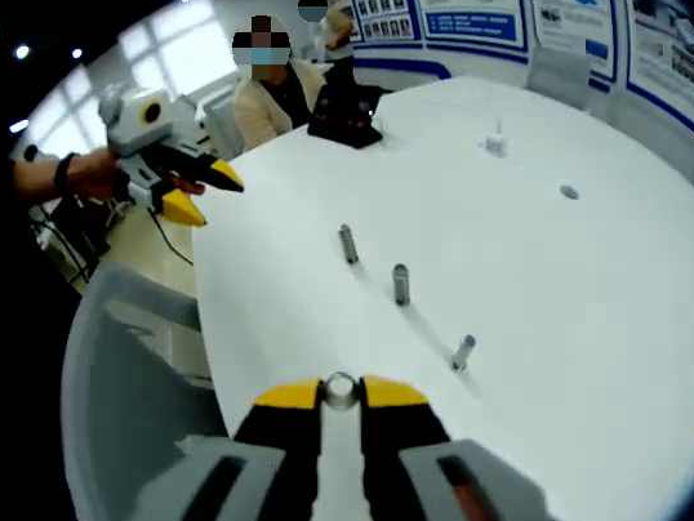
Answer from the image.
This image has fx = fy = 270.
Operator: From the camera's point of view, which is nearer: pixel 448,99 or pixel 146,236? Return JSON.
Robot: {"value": "pixel 448,99"}
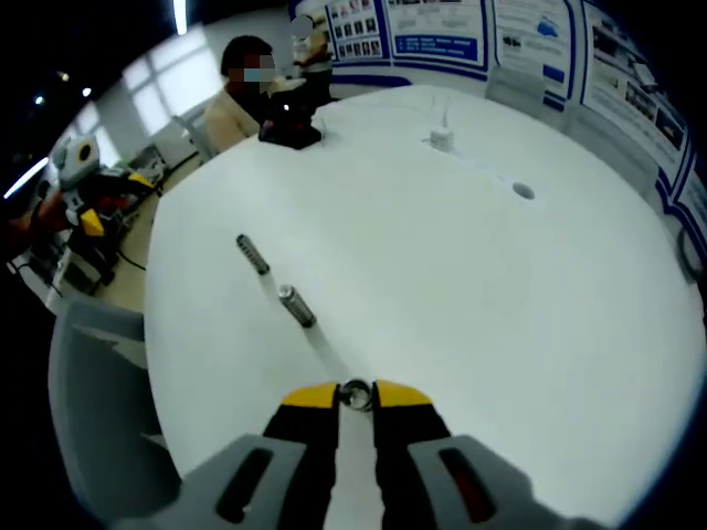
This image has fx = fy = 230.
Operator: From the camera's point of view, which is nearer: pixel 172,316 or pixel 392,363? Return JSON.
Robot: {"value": "pixel 392,363"}
